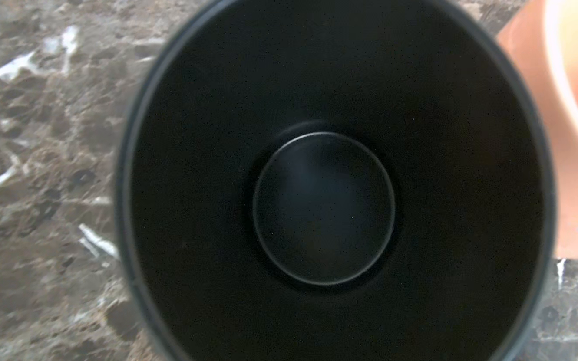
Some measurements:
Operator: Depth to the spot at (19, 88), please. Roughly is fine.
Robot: Roughly 7 in.
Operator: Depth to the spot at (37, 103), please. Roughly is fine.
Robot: Roughly 7 in.
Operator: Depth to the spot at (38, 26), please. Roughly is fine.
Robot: Roughly 7 in.
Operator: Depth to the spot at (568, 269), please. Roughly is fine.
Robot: Roughly 5 in.
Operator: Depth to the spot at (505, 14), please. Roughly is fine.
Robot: Roughly 7 in.
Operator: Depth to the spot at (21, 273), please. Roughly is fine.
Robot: Roughly 6 in.
